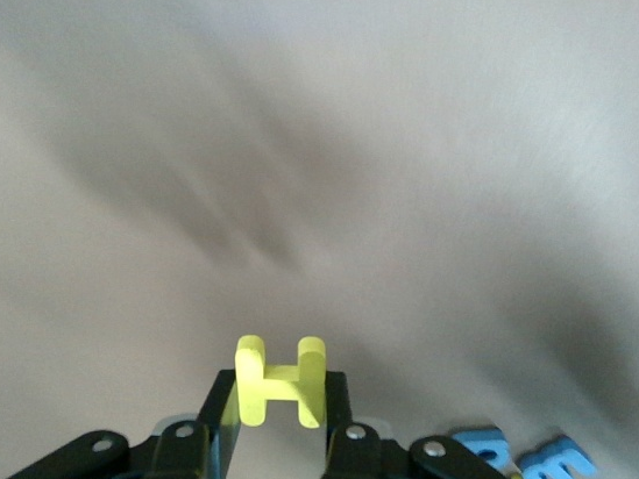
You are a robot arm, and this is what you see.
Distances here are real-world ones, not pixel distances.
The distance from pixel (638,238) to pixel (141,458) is 21.5 centimetres.
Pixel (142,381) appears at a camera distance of 26.8 centimetres.
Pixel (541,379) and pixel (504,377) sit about 1.9 centimetres from each other.
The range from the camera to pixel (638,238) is 20.2 centimetres.
